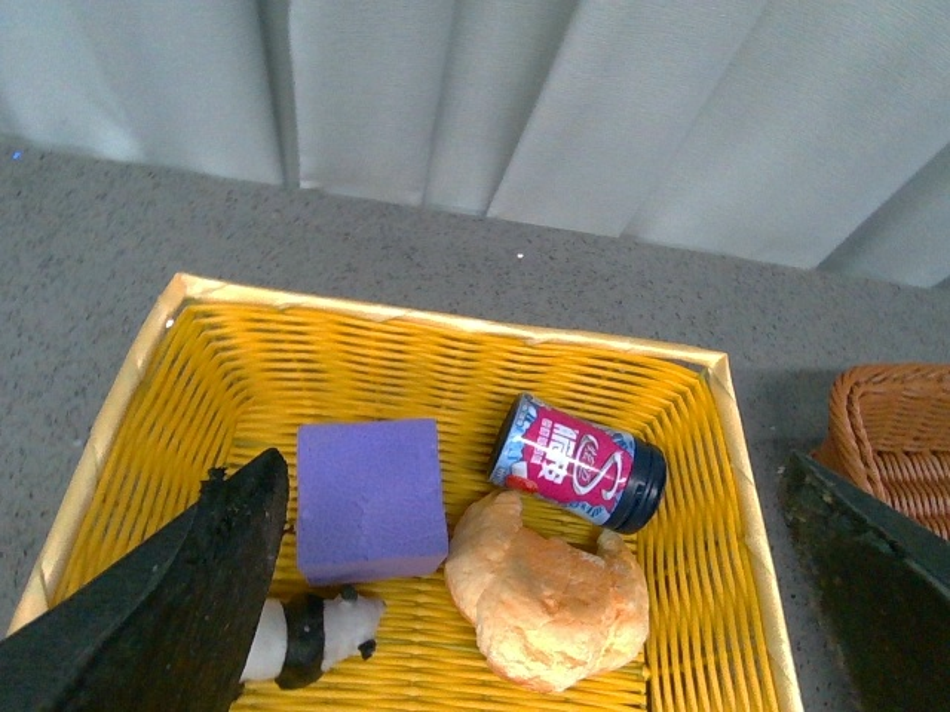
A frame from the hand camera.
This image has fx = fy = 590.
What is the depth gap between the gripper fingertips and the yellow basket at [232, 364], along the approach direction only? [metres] 0.176 m or so.
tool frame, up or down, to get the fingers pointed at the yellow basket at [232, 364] Move the gripper down.
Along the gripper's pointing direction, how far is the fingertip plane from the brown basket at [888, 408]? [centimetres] Approx. 21.1 cm.
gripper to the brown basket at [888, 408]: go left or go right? Confirmed: right.
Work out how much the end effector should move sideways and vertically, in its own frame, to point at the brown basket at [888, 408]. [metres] It's 0.237 m to the right and 0.131 m down.
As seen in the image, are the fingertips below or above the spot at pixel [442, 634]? The fingertips appear above the spot at pixel [442, 634] in the image.
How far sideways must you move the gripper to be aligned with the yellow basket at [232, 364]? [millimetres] From here, 130 mm to the left.
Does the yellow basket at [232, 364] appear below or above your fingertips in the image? The yellow basket at [232, 364] appears above the fingertips in the image.
